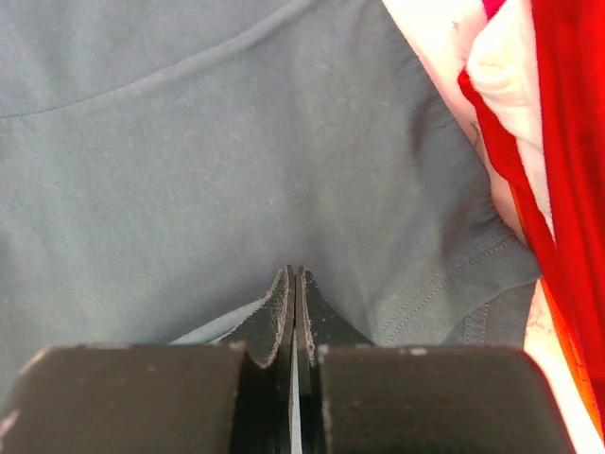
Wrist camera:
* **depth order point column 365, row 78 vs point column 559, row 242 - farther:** Point column 365, row 78
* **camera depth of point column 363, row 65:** 0.176 m
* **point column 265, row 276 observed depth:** 0.187 m
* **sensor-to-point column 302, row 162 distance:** 0.181 m
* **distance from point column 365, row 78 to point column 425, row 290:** 0.109 m
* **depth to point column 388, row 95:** 0.177 m
